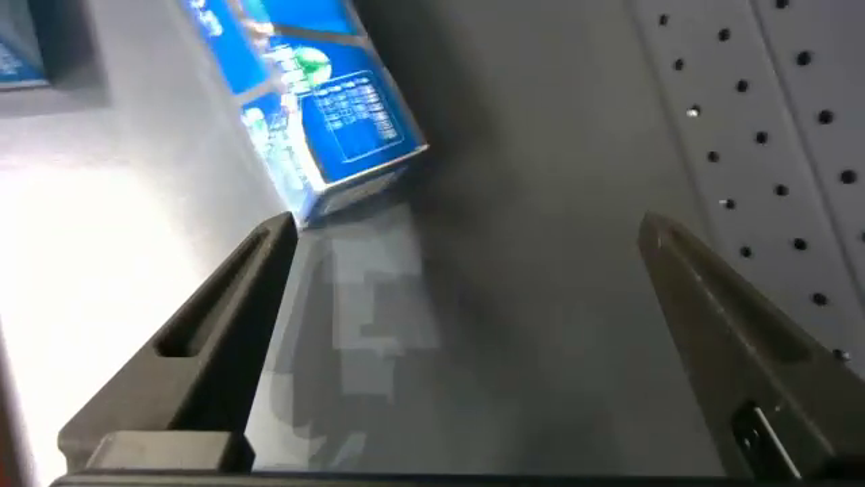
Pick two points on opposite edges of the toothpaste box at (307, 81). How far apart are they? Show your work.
True size ≈ 5.0 cm
Endpoints: (241, 117), (372, 47)
Size in pixels = √((372 - 241)² + (117 - 47)²) = 149 px
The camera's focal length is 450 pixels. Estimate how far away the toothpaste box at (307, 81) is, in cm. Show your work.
Distance from the camera = focal length · true size / size in pixels = 450 · 5.0 / 149 = 15.1 cm
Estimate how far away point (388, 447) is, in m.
0.17
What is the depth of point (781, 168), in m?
0.21
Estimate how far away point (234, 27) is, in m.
0.14
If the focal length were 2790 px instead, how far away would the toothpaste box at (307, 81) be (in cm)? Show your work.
Distance from the camera = focal length · true size / size in pixels = 2790 · 5.0 / 149 = 93.6 cm
